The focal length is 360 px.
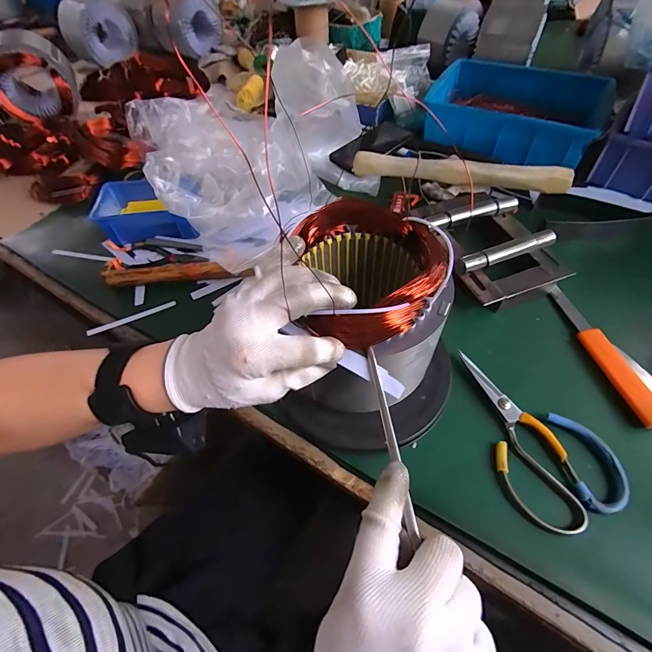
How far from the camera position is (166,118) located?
1.989 ft

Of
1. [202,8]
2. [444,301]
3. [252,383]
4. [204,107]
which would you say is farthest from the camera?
[202,8]

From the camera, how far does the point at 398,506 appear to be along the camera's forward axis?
20.0cm

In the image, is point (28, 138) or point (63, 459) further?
point (63, 459)

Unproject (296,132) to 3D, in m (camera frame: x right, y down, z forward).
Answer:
(-0.051, -0.339, 0.632)

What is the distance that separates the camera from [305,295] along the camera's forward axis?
230mm

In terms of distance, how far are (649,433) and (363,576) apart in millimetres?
365

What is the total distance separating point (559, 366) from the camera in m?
0.422

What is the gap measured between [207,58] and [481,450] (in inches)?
50.08

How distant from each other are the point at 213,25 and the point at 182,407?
1237 mm

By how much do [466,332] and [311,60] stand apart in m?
0.465

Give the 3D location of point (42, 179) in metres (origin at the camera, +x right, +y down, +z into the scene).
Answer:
(-0.537, -0.277, 0.684)

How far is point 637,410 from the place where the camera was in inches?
14.44

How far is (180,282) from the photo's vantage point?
0.505m

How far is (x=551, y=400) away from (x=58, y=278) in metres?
0.693

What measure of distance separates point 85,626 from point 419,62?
0.948 meters

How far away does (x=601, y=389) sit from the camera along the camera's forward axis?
40.2cm

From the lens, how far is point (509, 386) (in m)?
0.413

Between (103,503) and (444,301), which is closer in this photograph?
(444,301)

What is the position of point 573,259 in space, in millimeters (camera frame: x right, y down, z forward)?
(374, -100, 545)

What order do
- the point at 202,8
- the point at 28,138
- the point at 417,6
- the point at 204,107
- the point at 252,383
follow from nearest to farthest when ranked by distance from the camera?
the point at 252,383, the point at 204,107, the point at 28,138, the point at 417,6, the point at 202,8

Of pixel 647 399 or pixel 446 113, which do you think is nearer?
pixel 647 399

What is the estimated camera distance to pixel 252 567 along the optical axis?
0.439m
